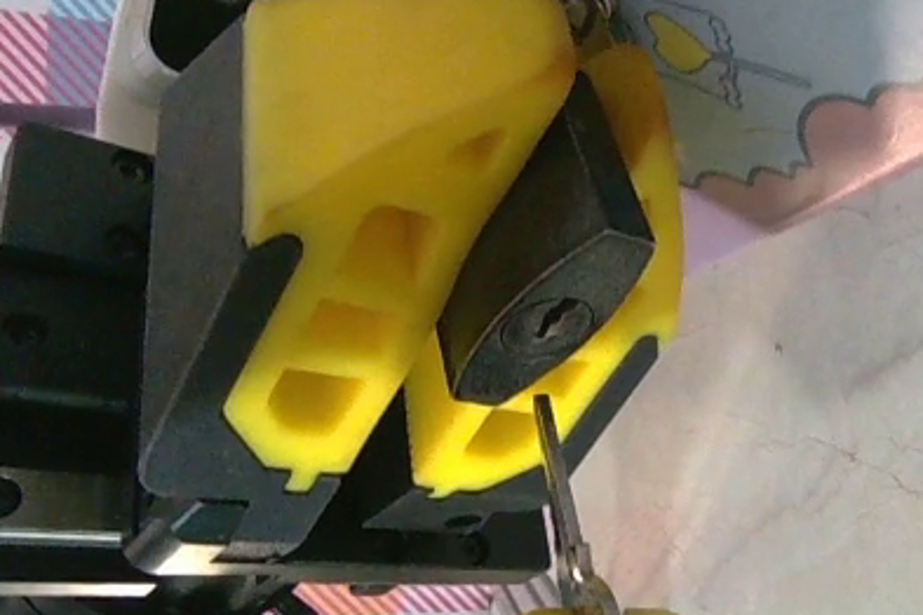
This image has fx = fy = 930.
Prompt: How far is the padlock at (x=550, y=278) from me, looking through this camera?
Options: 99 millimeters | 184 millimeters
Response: 99 millimeters

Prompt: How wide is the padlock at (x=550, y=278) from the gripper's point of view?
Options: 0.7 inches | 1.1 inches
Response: 0.7 inches

